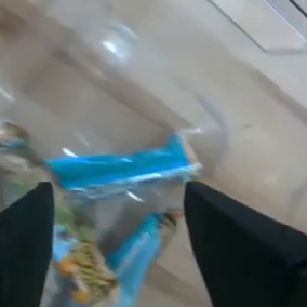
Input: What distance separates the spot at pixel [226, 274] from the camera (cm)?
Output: 8.5 centimetres.
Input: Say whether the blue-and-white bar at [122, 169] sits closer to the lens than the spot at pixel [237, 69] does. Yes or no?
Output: Yes.
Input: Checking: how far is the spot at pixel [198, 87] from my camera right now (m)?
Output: 0.282 metres.
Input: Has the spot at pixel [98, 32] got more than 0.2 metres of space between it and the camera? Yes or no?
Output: Yes.
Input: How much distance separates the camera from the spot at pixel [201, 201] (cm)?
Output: 9.5 centimetres.
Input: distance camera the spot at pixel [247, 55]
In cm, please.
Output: 30.1 centimetres.
